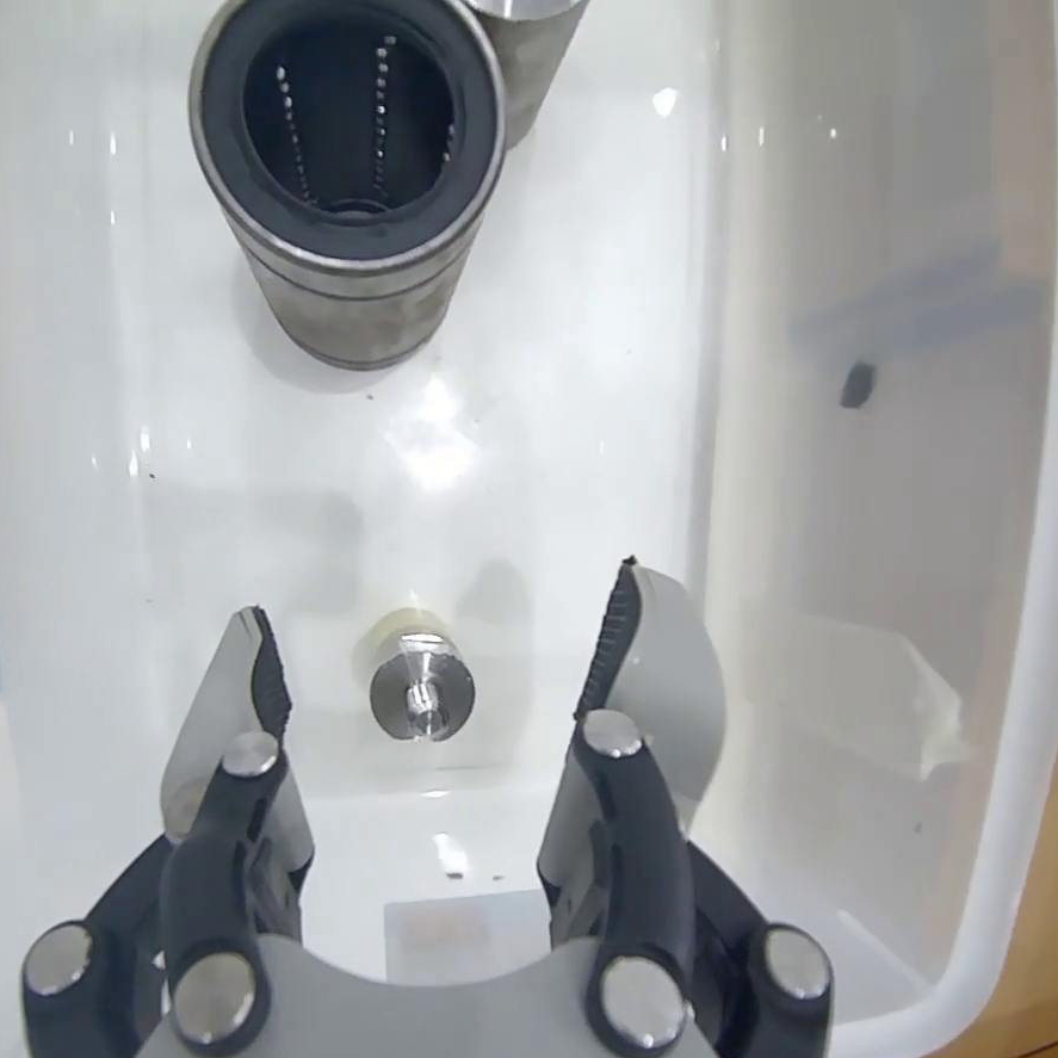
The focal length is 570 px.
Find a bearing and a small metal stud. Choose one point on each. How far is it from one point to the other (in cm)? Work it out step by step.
Bearing: at (346, 180), depth ≈ 13.3 cm
Small metal stud: at (421, 694), depth ≈ 13.1 cm
Gap in the image plane ≈ 12.3 cm
Depth gap = 13.3 - 13.1 = 0.2 cm
Total distance = √(gap in the image plane² + depth gap²) = √(12.3² + 0.2²) = 12.3 cm
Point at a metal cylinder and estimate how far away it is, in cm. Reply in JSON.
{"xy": [536, 45], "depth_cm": 11.4}
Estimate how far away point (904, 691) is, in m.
0.12
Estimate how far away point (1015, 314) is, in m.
0.09
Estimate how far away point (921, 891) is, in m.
0.11
